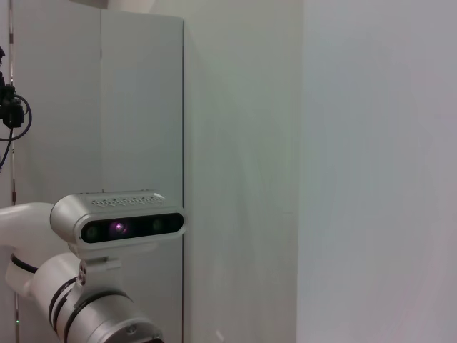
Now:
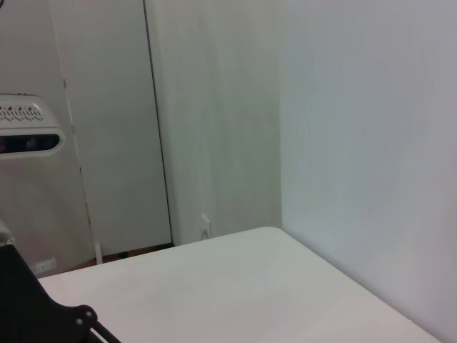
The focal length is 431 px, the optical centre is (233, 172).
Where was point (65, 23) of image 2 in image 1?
[112, 140]
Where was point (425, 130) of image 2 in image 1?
[421, 276]
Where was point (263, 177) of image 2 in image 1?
[279, 299]
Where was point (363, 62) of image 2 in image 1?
[368, 209]
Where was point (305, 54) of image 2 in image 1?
[321, 195]
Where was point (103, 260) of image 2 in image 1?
out of view
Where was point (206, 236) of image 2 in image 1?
out of view
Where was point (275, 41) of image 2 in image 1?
[296, 175]
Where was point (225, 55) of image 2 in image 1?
[251, 180]
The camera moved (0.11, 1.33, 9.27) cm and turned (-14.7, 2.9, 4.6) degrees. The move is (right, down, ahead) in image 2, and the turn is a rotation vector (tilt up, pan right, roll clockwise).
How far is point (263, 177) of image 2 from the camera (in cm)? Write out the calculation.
Match in image 1: (279, 299)
Lens distortion: small
With the camera's turn undone = (279, 299) rotated by (14.7, -2.9, -4.6) degrees = (261, 182)
Disparity in y = 182 - 177 = 5 px, too small to triangulate
Depth ~ 115.8 cm
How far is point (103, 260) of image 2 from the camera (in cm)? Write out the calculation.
Match in image 1: out of view, so can't triangulate
Depth ~ 220.4 cm
